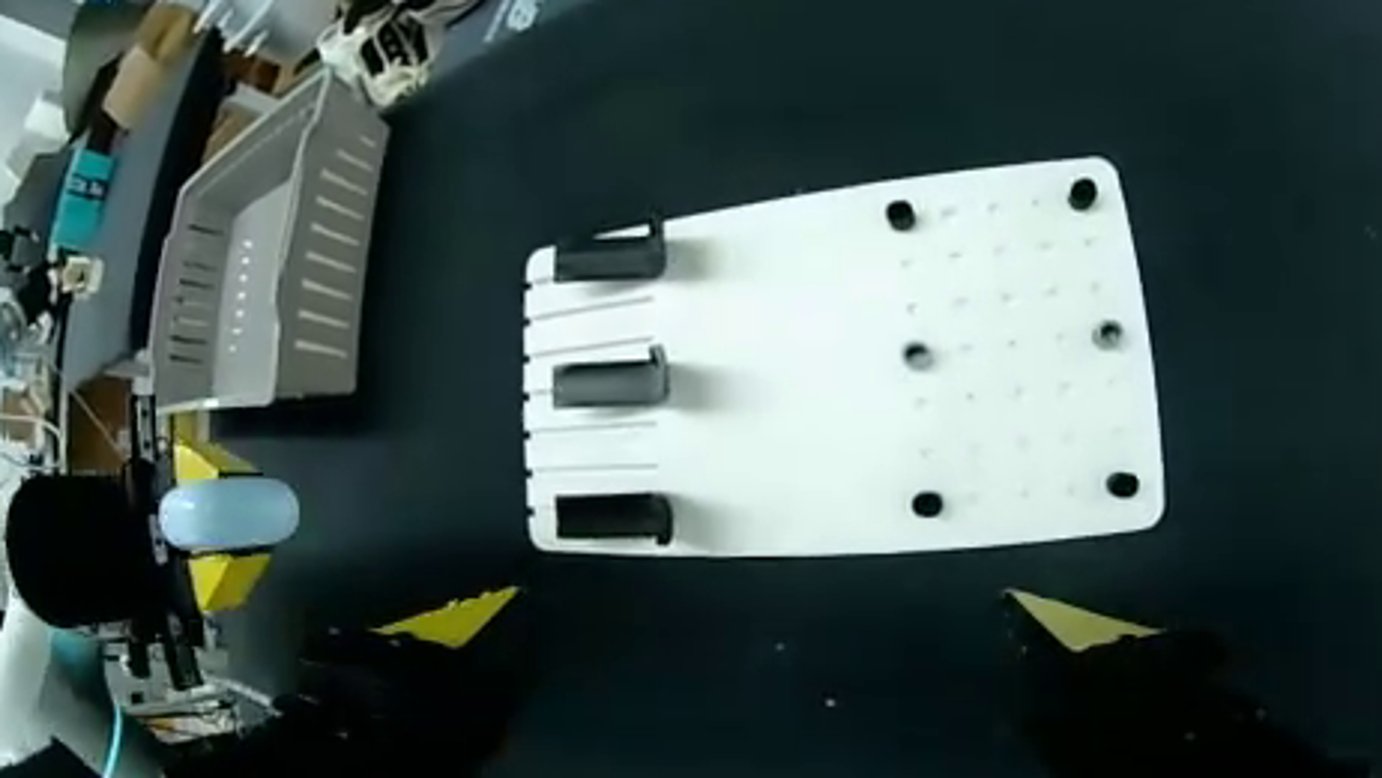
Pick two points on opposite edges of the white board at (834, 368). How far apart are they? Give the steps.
Actual size ~ 15.8 cm
Opposite edges: (819, 195), (851, 552)
Apparent size = sqrt((851 - 819)**2 + (552 - 195)**2) = 358 px
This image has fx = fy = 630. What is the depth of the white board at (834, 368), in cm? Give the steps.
Depth = focal length * actual size / apparent size = 630 * 15.8 / 358 = 27.8 cm
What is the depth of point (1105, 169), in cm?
23.8
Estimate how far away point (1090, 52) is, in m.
0.251
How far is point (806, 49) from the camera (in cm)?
29.9
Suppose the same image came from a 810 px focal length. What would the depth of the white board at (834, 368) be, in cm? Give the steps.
Depth = focal length * actual size / apparent size = 810 * 15.8 / 358 = 35.7 cm
